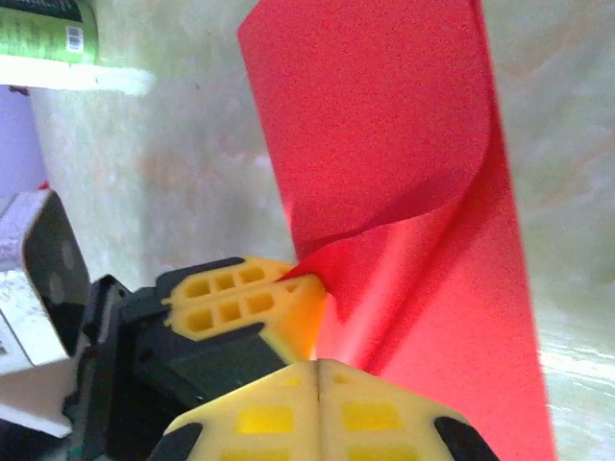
Fingertips: closer than 0.2 metres to the red paper at pixel column 375, row 95? (yes/no)

yes

To center the gripper's aim on the green bottle at pixel column 41, row 29, which vertical direction in the camera picture? Tell me briefly.

Nudge it up.

Moving forward 0.1 metres along where it's aimed, does the hand stay short of the green bottle at pixel column 41, row 29? (yes/no)

yes

Test item: indicate whether the green bottle at pixel column 41, row 29 is located left or right of the gripper. Tell me briefly.

I'd say left.

